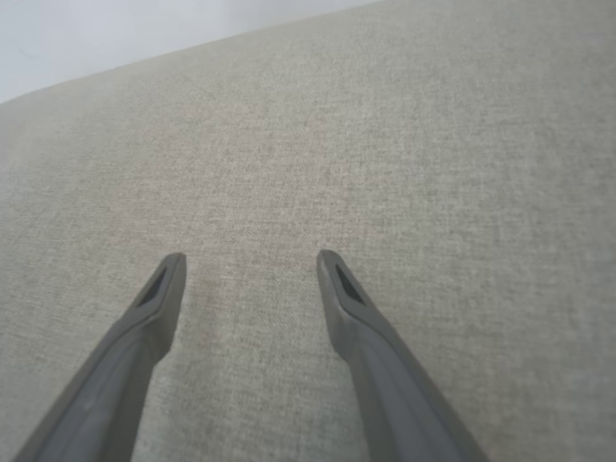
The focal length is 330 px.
The surface at (340,73) is at a depth of 18.7 cm.
Measured from the camera, the tabletop at (437,156) is 13.1 cm away.
A straight line from the tabletop at (437,156) to the surface at (579,148) would be 4.3 cm long.
For the surface at (612,26) versus the surface at (177,97), the deeper object is the surface at (177,97).
Of the surface at (111,163) and the surface at (518,368), the more distant from the viewpoint is the surface at (111,163).
Of the surface at (579,148) and the surface at (85,157), the camera is closer to the surface at (579,148).
